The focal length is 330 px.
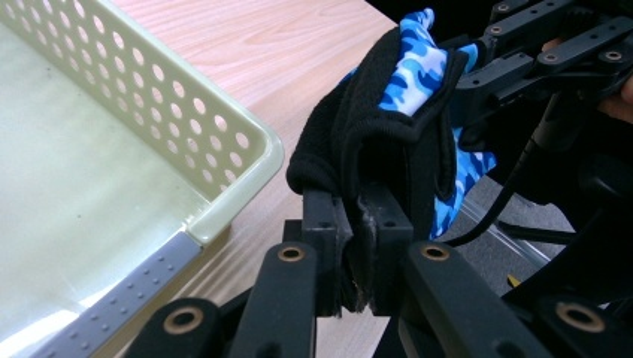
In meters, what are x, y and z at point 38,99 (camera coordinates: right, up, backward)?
(-0.186, 0.054, -0.215)

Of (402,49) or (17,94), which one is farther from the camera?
(17,94)

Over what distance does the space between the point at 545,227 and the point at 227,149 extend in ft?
6.484

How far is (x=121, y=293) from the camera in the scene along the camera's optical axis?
0.100m

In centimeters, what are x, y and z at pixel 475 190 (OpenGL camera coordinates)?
(83.5, -5.8, -170.0)

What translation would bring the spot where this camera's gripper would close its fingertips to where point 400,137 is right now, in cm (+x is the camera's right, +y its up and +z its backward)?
(1.3, 1.9, 2.6)

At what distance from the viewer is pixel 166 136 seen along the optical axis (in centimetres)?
20.4

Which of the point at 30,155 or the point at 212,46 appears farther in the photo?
the point at 212,46

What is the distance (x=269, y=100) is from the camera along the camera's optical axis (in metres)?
0.300

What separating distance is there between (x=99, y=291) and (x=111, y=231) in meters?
0.034

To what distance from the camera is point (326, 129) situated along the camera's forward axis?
4.06 inches

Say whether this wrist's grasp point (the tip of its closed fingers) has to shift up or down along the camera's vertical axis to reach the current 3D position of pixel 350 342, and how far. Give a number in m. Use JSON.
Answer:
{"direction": "down", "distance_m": 0.095}

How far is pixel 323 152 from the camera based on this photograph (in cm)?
9.9

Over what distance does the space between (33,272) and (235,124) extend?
0.413 feet

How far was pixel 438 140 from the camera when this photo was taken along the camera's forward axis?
10.0 centimetres

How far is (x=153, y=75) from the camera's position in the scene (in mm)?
178

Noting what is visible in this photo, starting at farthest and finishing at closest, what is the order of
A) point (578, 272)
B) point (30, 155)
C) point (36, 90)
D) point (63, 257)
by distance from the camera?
point (578, 272) > point (36, 90) > point (30, 155) > point (63, 257)

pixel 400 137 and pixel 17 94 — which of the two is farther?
pixel 17 94

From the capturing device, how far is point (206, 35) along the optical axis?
0.320 meters

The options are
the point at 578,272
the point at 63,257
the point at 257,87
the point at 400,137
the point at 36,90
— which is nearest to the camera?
the point at 400,137

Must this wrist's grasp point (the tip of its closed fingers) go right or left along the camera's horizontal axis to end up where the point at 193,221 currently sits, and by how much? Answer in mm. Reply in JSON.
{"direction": "left", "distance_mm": 56}

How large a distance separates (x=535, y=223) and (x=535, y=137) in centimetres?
176.7

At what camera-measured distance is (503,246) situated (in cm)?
150.1

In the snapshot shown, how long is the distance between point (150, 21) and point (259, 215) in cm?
22.0

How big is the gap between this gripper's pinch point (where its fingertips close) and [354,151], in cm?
2.8

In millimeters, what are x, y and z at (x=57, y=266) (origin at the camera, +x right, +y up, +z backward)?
(-135, -45, -167)
